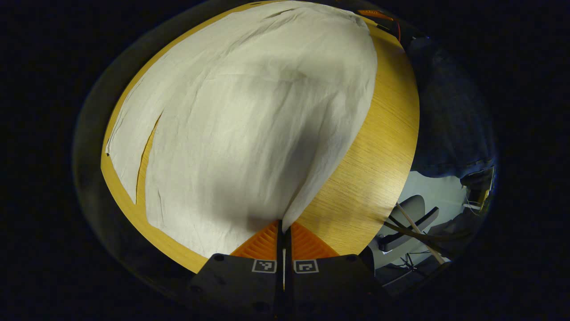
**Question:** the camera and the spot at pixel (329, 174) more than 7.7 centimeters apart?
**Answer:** Yes

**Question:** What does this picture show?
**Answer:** A gripper with orange and black parts is at the edge of a pale cloth spread over a light wooden table.

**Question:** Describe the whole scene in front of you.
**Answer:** A large whitish cloth with some wrinkles covers much of a yellowish wooden tabletop, and your gripper's jaws are at its near edge. Bare wood shows to the right of the cloth and along its left side. Beyond the table on the right there is dark blue material, a pale floor and some dark objects, and the view is framed by black.

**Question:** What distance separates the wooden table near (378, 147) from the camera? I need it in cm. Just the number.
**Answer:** 12.8

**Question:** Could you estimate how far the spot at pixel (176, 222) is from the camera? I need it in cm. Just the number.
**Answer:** 14.6

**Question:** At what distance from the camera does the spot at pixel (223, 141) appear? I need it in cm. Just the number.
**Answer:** 13.1

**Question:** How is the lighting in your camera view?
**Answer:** The image is rather dim, with dark surroundings and shadows falling on the cloth.

